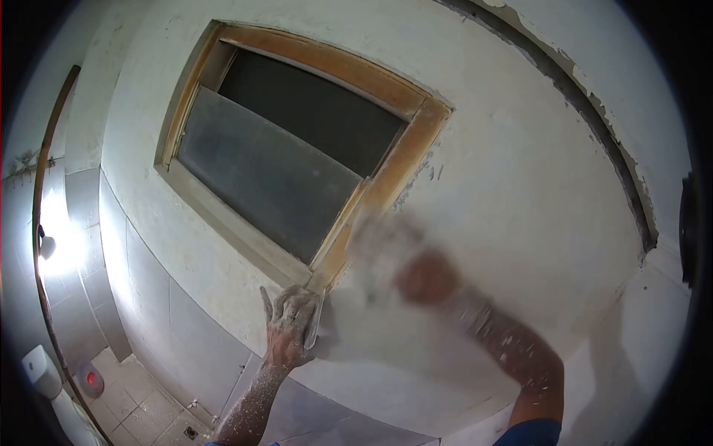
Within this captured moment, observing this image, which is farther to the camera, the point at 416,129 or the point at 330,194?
the point at 330,194

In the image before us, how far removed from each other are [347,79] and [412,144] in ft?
0.422

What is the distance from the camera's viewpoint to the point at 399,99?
25.9 centimetres

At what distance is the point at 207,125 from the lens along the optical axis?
0.343m

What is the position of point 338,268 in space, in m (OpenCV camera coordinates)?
(-0.015, 0.061, 0.354)

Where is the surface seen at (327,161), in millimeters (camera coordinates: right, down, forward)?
(-29, -97, 315)

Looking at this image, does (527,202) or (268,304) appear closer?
(527,202)

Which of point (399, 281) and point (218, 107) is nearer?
point (399, 281)

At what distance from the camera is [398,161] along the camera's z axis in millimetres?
286

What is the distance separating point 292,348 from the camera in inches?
11.97

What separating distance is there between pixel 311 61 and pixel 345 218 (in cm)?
24.6

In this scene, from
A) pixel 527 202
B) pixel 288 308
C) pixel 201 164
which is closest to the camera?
pixel 527 202

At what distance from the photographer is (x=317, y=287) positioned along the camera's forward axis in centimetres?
37.9

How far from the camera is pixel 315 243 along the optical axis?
35.9cm

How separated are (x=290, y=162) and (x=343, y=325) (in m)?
0.271

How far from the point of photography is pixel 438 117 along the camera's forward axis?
255 mm

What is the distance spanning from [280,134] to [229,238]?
0.214 meters

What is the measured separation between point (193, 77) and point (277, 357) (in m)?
0.560

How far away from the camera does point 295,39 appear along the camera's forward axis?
25.9 centimetres

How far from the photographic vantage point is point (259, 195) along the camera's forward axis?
1.162 ft

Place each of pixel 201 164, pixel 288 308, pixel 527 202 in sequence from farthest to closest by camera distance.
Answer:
pixel 201 164 → pixel 288 308 → pixel 527 202

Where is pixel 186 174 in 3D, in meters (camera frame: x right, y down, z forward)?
(-0.344, -0.117, 0.388)

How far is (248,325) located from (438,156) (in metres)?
0.462
